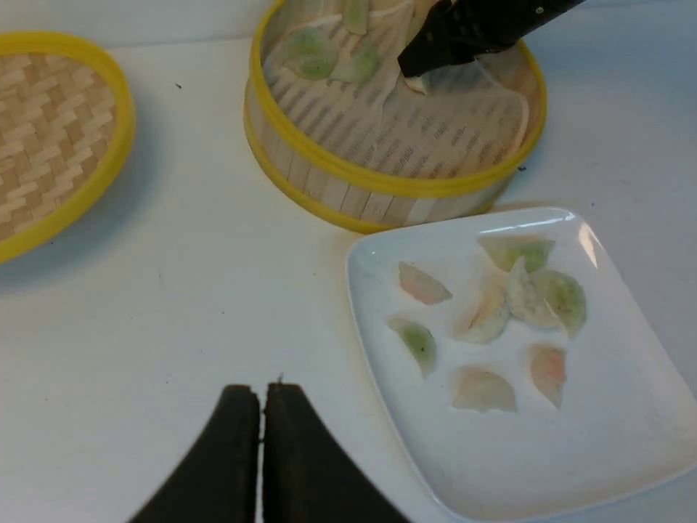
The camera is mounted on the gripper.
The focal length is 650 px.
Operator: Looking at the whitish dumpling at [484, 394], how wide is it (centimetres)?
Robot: 3.0
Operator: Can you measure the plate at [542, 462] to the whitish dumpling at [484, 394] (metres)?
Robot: 0.060
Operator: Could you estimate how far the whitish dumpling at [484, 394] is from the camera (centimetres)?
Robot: 49.6
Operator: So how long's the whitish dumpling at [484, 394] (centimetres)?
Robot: 4.4
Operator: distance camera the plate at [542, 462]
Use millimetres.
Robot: 476
